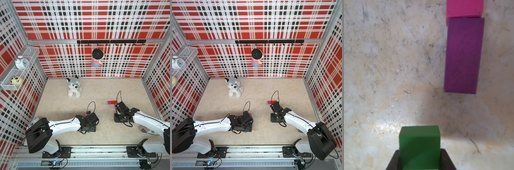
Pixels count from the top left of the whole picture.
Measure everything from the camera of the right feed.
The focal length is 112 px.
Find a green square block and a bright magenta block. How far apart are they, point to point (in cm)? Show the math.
Green square block: at (419, 140), depth ≈ 8.3 cm
Bright magenta block: at (465, 8), depth ≈ 9.3 cm
Offset in the image plane ≈ 10.7 cm
Depth offset = 9.3 - 8.3 = 1.0 cm
Straight-line distance = √(offset in the image plane² + depth offset²) = √(10.7² + 1.0²) = 10.7 cm
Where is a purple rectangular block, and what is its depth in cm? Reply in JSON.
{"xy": [463, 56], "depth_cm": 9.9}
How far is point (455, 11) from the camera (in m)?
0.094
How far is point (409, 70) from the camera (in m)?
0.124
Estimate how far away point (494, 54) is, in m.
0.108
